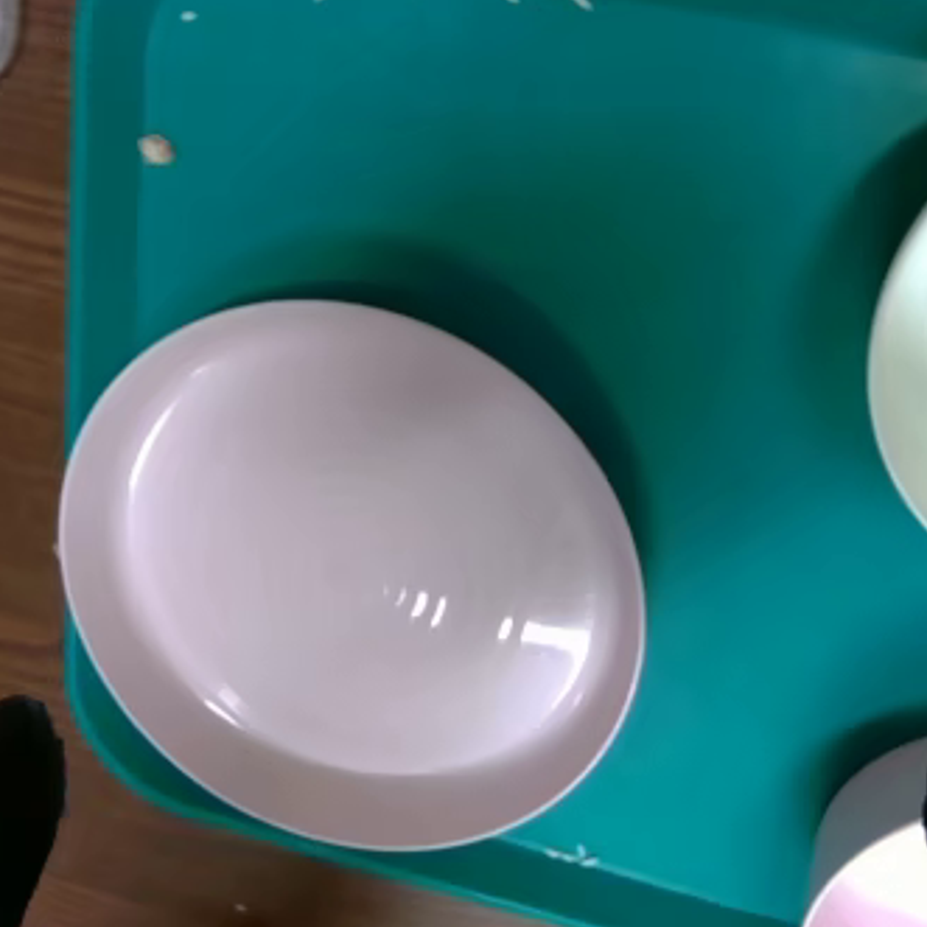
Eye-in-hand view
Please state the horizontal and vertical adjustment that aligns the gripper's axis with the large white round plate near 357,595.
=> 0.046 meters to the left; 0.106 meters down
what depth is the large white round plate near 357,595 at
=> 0.296 meters
